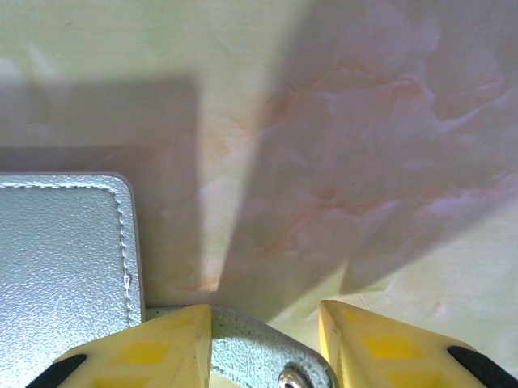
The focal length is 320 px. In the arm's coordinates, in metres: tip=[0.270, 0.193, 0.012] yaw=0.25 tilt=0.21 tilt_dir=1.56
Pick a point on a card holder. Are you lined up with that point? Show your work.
Card holder: at (70, 293)
Going straight down, the gripper lands at: (267, 317)
Error right in the image ≈ -0.054 m
Error up in the image ≈ 0.012 m
Image right, in the arm's axes = (cos(yaw), sin(yaw)) = (cos(0.25), sin(0.25)) = (0.969, 0.247)
Image up, in the arm's axes = (-sin(yaw), cos(yaw)) = (-0.247, 0.969)
Move = error right * image right + error up * image up = -0.054 * (0.969, 0.247) + 0.012 * (-0.247, 0.969) = (-0.055, -0.002) m
Target = tip + move = (0.270, 0.193) + (-0.055, -0.002) = (0.215, 0.191) m
Distance to move = sqrt((-0.055)^2 + (-0.002)^2) = 0.055 m
Lined up (within 0.02 m)? 0.055 >= 0.02, so no
